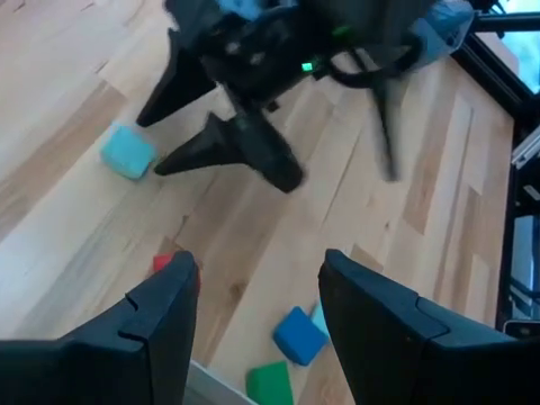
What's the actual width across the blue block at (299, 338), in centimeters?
About 3.9 cm across.
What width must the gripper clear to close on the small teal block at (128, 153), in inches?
Somewhere near 1.4 in.
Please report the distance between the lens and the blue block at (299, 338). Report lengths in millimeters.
About 303 mm from the camera.
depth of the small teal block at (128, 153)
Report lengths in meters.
Depth: 0.291 m.
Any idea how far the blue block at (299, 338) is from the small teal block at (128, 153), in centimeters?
20.6 cm
